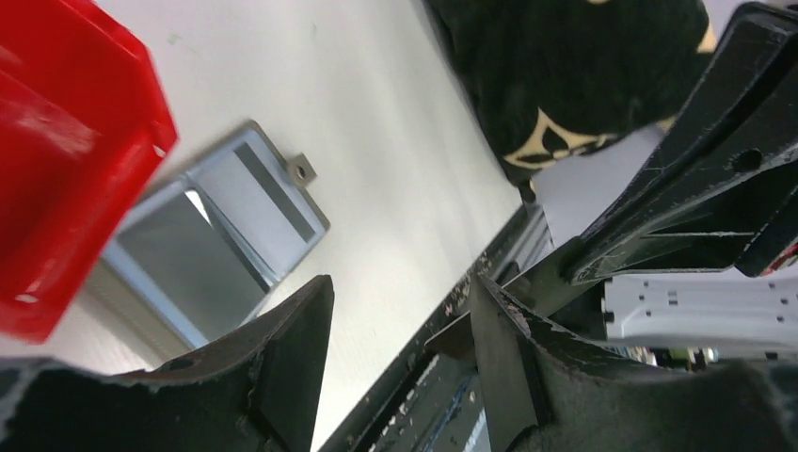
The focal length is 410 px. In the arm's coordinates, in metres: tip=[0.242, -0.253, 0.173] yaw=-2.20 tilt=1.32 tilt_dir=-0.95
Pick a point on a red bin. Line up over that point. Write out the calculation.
Red bin: at (87, 126)
Going straight down, the gripper lands at: (205, 304)
Offset right in the picture: about -0.074 m
Offset up in the picture: about 0.087 m
Picture right, in the arm's axes = (cos(yaw), sin(yaw)) = (cos(-2.20), sin(-2.20)) = (-0.589, -0.808)
Picture up, in the arm's axes = (-sin(yaw), cos(yaw)) = (0.808, -0.589)
Move = offset right * picture right + offset up * picture up = -0.074 * (-0.589, -0.808) + 0.087 * (0.808, -0.589) = (0.114, 0.009) m
New position = tip + move = (0.242, -0.253) + (0.114, 0.009) = (0.356, -0.244) m
Length of the move = sqrt(0.114^2 + 0.009^2) = 0.114 m
Lined up to begin with (within 0.02 m)? 0.114 >= 0.02, so no
